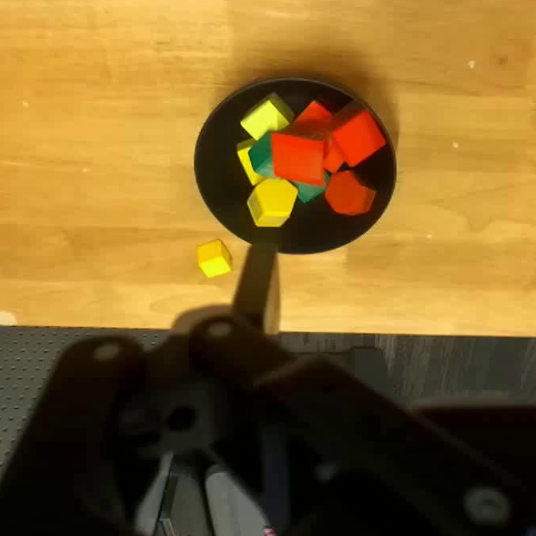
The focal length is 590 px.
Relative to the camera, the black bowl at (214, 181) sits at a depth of 52.5cm.
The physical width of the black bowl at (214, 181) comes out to 17.6cm.
